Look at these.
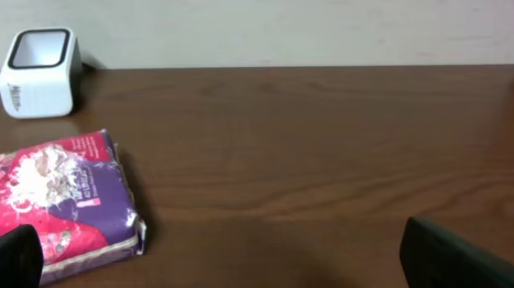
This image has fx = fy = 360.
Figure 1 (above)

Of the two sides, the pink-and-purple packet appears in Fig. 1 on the left.
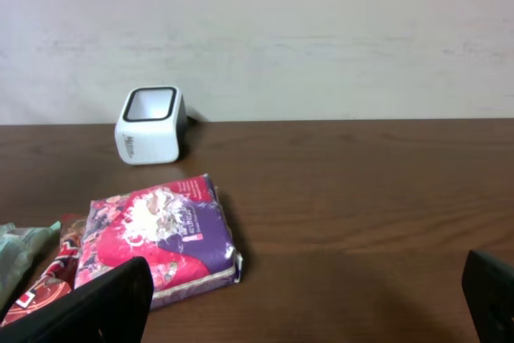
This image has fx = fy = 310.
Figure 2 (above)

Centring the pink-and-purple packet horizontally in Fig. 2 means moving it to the right.
